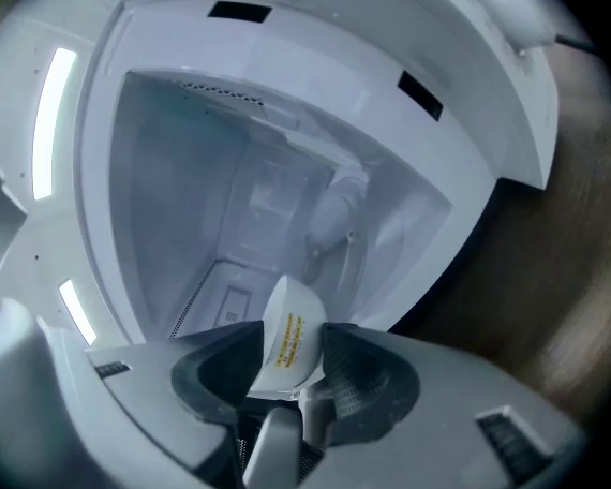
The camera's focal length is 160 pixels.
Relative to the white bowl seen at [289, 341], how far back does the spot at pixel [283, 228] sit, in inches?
11 inches
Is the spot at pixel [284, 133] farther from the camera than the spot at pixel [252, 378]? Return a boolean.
true
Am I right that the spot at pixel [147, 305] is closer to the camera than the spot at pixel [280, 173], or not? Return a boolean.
true
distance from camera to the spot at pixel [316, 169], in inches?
12 inches
